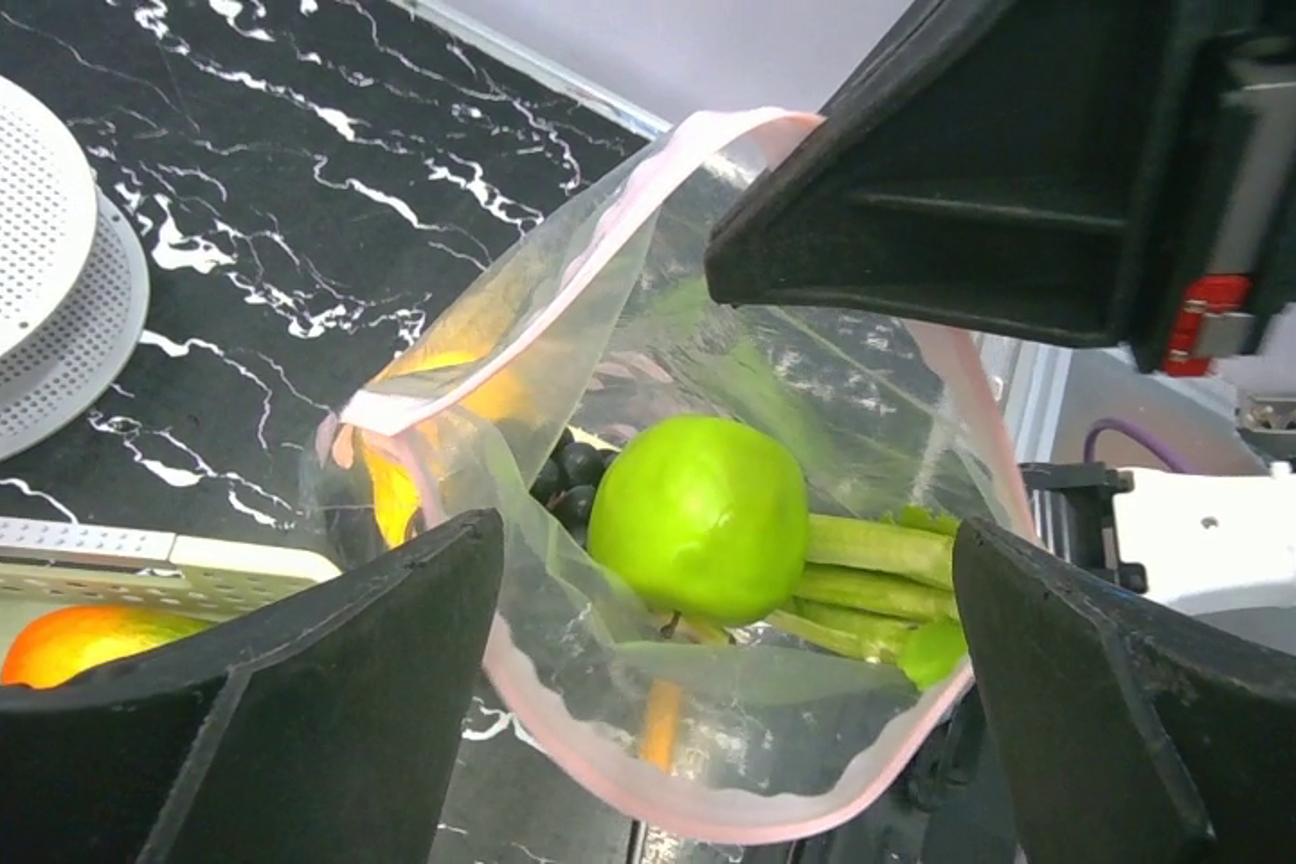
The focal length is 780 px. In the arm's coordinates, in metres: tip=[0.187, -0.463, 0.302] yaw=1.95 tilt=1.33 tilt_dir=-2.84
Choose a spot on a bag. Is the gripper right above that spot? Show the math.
Bag: pixel (589, 332)
Spot straight below the gripper: (566, 704)
Error right in the picture: about -0.030 m (as if seen from straight overhead; perspective puts the point's pixel right of the landing spot)
Error up in the picture: about 0.033 m
Picture right, in the arm's axes = (cos(yaw), sin(yaw)) = (cos(1.95), sin(1.95)) = (-0.370, 0.929)
Picture up, in the arm's axes = (-sin(yaw), cos(yaw)) = (-0.929, -0.370)
Move = error right * picture right + error up * picture up = -0.030 * (-0.370, 0.929) + 0.033 * (-0.929, -0.370) = (-0.020, -0.040) m
Goal = tip + move = (0.187, -0.463) + (-0.020, -0.040) = (0.167, -0.503) m
Length of the move = sqrt((-0.020)^2 + (-0.040)^2) = 0.045 m
Lined up (within 0.02 m)? 0.045 >= 0.02, so no
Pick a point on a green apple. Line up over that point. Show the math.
Green apple: pixel (701, 512)
Spot straight below the gripper: (566, 704)
Error right in the picture: about 0.016 m
Error up in the picture: about 0.035 m
Picture right, in the arm's axes = (cos(yaw), sin(yaw)) = (cos(1.95), sin(1.95)) = (-0.370, 0.929)
Picture up, in the arm's axes = (-sin(yaw), cos(yaw)) = (-0.929, -0.370)
Move = error right * picture right + error up * picture up = 0.016 * (-0.370, 0.929) + 0.035 * (-0.929, -0.370) = (-0.038, 0.002) m
Goal = tip + move = (0.187, -0.463) + (-0.038, 0.002) = (0.149, -0.461) m
Length of the move = sqrt((-0.038)^2 + 0.002^2) = 0.038 m
Already lined up (within 0.02 m)? 0.038 >= 0.02, so no
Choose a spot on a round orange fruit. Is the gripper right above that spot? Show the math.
Round orange fruit: pixel (80, 638)
Spot straight below the gripper: (566, 704)
Error right in the picture: about -0.196 m
Error up in the picture: about 0.011 m
Picture right, in the arm's axes = (cos(yaw), sin(yaw)) = (cos(1.95), sin(1.95)) = (-0.370, 0.929)
Picture up, in the arm's axes = (-sin(yaw), cos(yaw)) = (-0.929, -0.370)
Move = error right * picture right + error up * picture up = -0.196 * (-0.370, 0.929) + 0.011 * (-0.929, -0.370) = (0.062, -0.186) m
Goal = tip + move = (0.187, -0.463) + (0.062, -0.186) = (0.249, -0.649) m
Length of the move = sqrt(0.062^2 + (-0.186)^2) = 0.196 m
Lined up (within 0.02 m)? 0.196 >= 0.02, so no
